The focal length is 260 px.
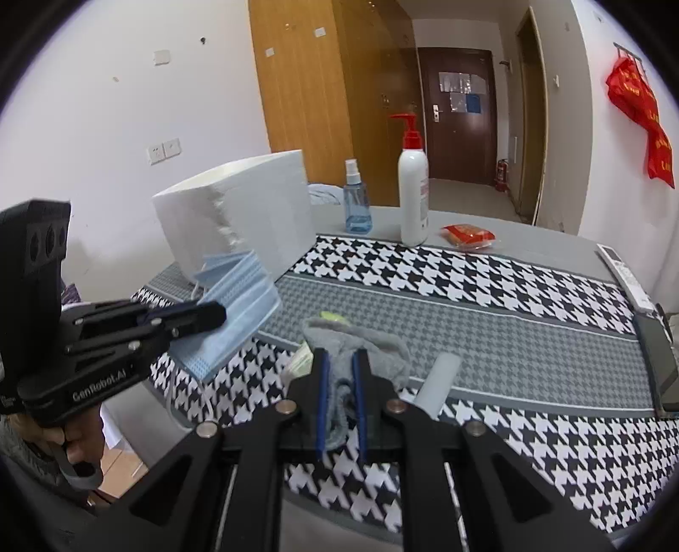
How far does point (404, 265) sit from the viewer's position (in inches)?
13.83

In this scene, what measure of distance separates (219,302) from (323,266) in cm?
22.6

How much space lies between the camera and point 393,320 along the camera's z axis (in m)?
0.27

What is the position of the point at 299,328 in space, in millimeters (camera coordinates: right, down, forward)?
(-43, 43, 279)

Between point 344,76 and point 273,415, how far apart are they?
5.022ft

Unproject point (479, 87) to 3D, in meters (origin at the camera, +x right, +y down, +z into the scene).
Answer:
(1.841, -2.657, 2.276)

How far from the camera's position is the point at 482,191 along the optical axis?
2859mm

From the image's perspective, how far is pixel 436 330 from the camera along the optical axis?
0.25 m

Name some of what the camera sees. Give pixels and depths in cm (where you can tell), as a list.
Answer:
- grey sock (361, 344)
- orange-red snack packet (469, 236): 35.2 cm
- white roll (439, 378): 19.4 cm
- white remote (626, 274)
- small blue spray bottle (357, 198): 41.3 cm

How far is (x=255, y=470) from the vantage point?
5.2 cm

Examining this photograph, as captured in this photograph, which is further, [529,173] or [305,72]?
[529,173]

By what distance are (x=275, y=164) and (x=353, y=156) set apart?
1.20 m

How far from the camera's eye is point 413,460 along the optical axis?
0.06m

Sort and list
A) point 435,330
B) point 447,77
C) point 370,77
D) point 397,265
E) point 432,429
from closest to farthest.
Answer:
point 432,429, point 435,330, point 397,265, point 370,77, point 447,77

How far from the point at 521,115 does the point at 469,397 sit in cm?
300.1

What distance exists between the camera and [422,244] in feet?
1.28

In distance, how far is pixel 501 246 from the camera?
0.36 metres

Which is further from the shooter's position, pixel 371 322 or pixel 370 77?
pixel 370 77
